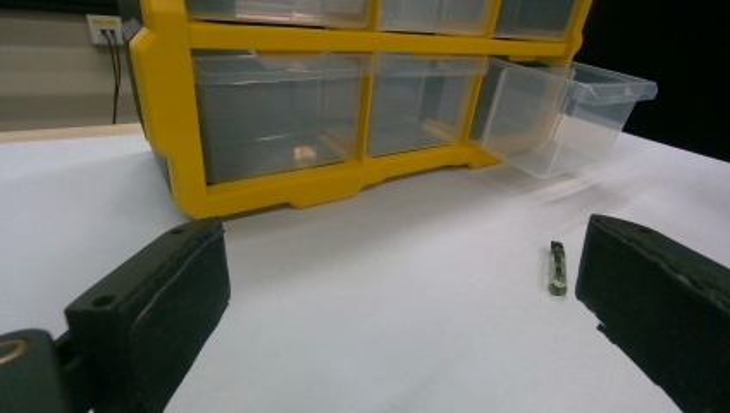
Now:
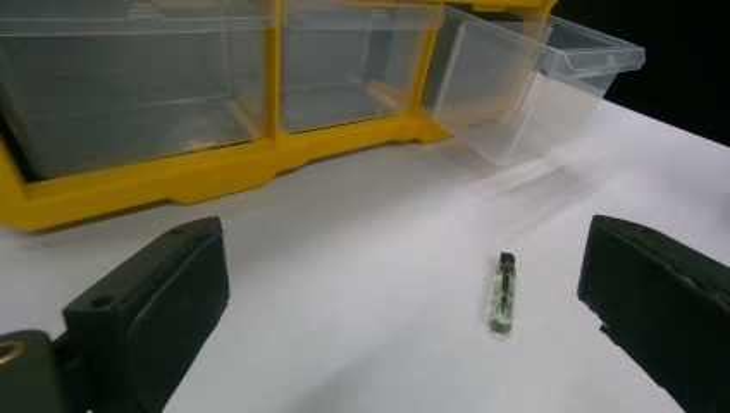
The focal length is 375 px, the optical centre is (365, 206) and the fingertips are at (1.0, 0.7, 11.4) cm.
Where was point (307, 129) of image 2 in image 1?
[383, 154]
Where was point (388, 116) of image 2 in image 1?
[443, 145]
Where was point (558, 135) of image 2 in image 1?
[588, 156]
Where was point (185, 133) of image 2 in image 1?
[295, 156]
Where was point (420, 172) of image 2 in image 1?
[473, 189]
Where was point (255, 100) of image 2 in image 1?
[345, 133]
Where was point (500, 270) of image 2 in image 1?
[551, 253]
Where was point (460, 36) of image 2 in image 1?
[502, 79]
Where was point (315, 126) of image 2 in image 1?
[389, 152]
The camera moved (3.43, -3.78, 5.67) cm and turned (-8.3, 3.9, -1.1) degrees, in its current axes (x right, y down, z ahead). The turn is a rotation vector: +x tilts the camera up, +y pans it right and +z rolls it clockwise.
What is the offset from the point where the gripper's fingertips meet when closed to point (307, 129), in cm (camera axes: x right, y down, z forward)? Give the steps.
Same point in image 1: (383, 154)
Lens distortion: small
Corrected for the turn = (383, 154) rotated by (8.3, -3.9, 1.1) degrees = (359, 97)
Parallax in x = 359 - 307 = 52 px
Pixels from centre = 359 - 365 = -6 px
Depth = (focal length · move right - pixels from centre · move ahead) / parallax = (375 · 3.43 - (-6) · 5.67) / 52 = (1286.25 - (-34.02)) / 52 = 1320.27 / 52 = 25.4 cm
Right of the camera = (x - centre x) · depth / focal length = (307 - 365) · 25.4 / 375 = -3.9 cm
Down from the camera = (y - centre y) · depth / focal length = (129 - 206) · 25.4 / 375 = -5.2 cm
Offset = (right, down, depth) - fingertips = (-3.9, -5.2, 25.4) - (1.0, 0.7, 11.4) = (-4.9, -5.9, 14.0) cm
Would the fingertips close on that exact spot? no
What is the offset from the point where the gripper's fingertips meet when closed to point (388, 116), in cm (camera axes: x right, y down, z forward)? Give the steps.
Same point in image 1: (443, 145)
Lens distortion: small
Corrected for the turn = (443, 145) rotated by (8.3, -3.9, 1.1) degrees = (421, 90)
Parallax in x = 421 - 388 = 33 px
Pixels from centre = 421 - 365 = 56 px
Depth = (focal length · move right - pixels from centre · move ahead) / parallax = (375 · 3.43 - 56 · 5.67) / 33 = (1286.25 - 317.52) / 33 = 968.73 / 33 = 29.4 cm
Right of the camera = (x - centre x) · depth / focal length = (388 - 365) · 29.4 / 375 = 1.8 cm
Down from the camera = (y - centre y) · depth / focal length = (116 - 206) · 29.4 / 375 = -7.1 cm
Offset = (right, down, depth) - fingertips = (1.8, -7.1, 29.4) - (1.0, 0.7, 11.4) = (0.8, -7.8, 18.0) cm
Would the fingertips close on that exact spot? no
